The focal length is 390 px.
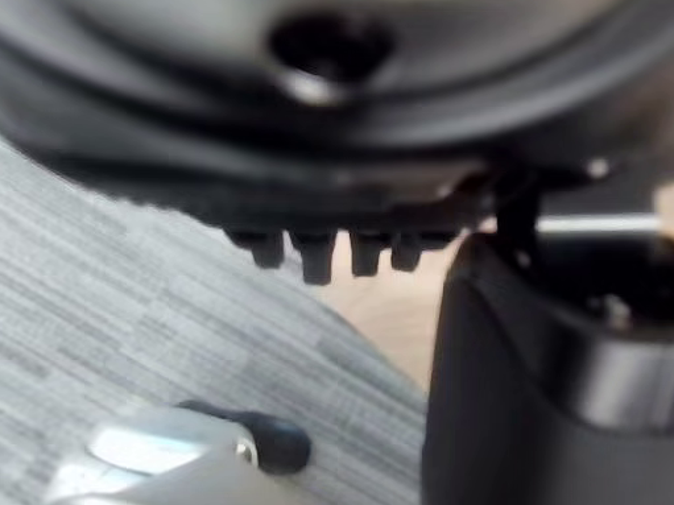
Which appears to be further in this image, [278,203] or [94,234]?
[94,234]

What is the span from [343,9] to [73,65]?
0.101 ft

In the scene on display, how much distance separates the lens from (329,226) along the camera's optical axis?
6.9cm

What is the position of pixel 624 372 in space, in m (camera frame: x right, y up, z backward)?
(0.030, -0.012, -0.038)

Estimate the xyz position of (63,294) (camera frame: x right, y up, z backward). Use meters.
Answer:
(-0.360, -0.058, -0.534)

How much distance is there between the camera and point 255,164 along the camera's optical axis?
0.05 m

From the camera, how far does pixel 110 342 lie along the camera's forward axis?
52.7cm

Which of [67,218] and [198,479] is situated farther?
[67,218]

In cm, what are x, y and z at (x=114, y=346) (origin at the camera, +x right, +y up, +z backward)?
(-29.3, -12.6, -52.6)

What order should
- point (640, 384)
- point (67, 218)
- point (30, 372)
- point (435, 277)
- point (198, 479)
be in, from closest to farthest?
point (640, 384)
point (198, 479)
point (435, 277)
point (30, 372)
point (67, 218)

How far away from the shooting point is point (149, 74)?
0.154 ft

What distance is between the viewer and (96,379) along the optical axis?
0.51 m

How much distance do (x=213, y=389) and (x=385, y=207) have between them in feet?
1.76

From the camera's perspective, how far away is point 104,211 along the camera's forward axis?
57.5 centimetres

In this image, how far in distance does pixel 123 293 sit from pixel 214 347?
0.14 m

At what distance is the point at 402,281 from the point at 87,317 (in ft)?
1.46

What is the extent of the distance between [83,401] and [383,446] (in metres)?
0.40

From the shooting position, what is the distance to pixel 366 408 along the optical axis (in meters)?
0.56

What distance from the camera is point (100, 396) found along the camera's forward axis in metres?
0.51

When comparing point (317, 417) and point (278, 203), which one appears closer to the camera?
point (278, 203)

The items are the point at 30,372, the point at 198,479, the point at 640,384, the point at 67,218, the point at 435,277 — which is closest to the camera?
the point at 640,384

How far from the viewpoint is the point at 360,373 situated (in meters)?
0.57

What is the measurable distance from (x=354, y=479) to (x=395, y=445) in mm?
74
